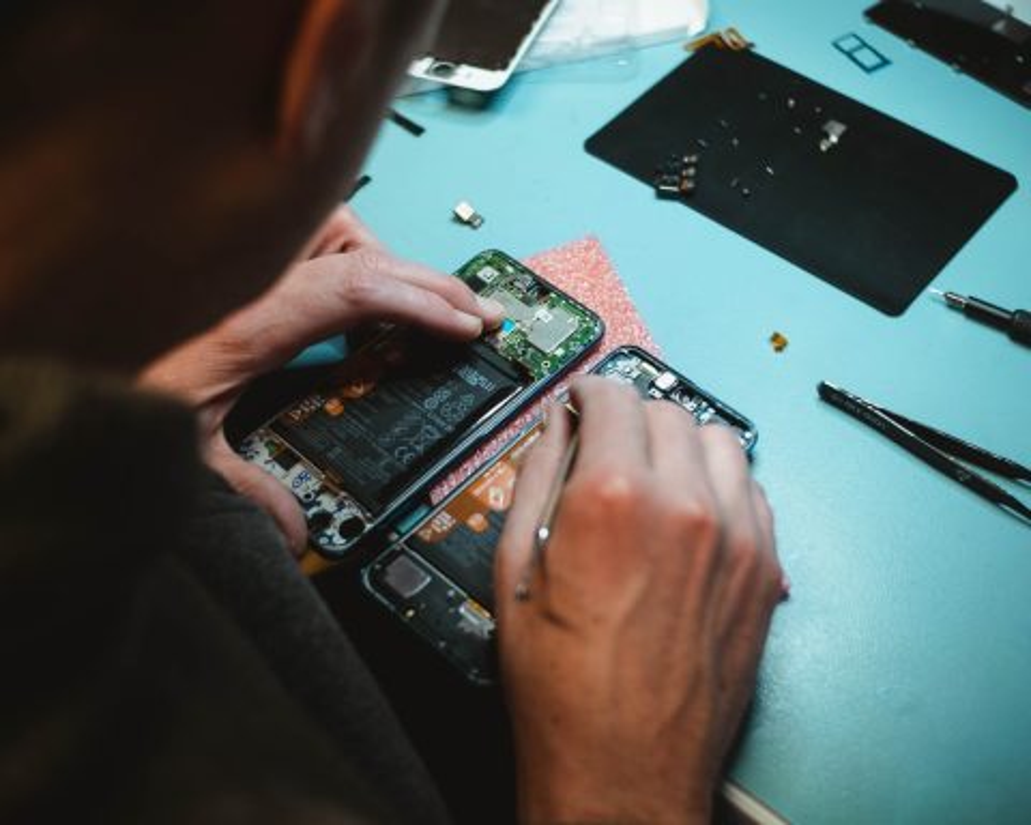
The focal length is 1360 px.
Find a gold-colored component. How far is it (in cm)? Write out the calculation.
Position in the image: (722, 41)
Edge pixels: (686, 46), (748, 39)
Size in the image = sqrt((748 - 686)^2 + (46 - 39)^2) = 62 px
Physical size ≈ 3.0 cm
Distance = focal length * physical size / size in the image = 1360 * 3.0 / 62 = 65.8 cm
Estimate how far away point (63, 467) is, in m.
0.31
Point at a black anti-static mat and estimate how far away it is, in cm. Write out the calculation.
Position in the image: (806, 185)
Edge pixels: (634, 104), (969, 237)
Size in the image = sqrt((969 - 634)^2 + (237 - 104)^2) = 360 px
Physical size ≈ 15.7 cm
Distance = focal length * physical size / size in the image = 1360 * 15.7 / 360 = 59.3 cm
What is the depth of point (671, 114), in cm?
61.5
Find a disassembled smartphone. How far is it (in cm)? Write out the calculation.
Position in the image: (475, 523)
Edge pixels: (402, 617), (677, 372)
Size in the image = sqrt((677 - 402)^2 + (617 - 372)^2) = 368 px
Physical size ≈ 12.9 cm
Distance = focal length * physical size / size in the image = 1360 * 12.9 / 368 = 47.7 cm
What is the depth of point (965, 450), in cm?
51.2
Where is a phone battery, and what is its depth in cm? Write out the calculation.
Position in the image: (396, 413)
Edge pixels: (306, 456), (503, 362)
Size in the image = sqrt((503 - 306)^2 + (456 - 362)^2) = 218 px
Physical size ≈ 8.2 cm
Distance = focal length * physical size / size in the image = 1360 * 8.2 / 218 = 51.2 cm
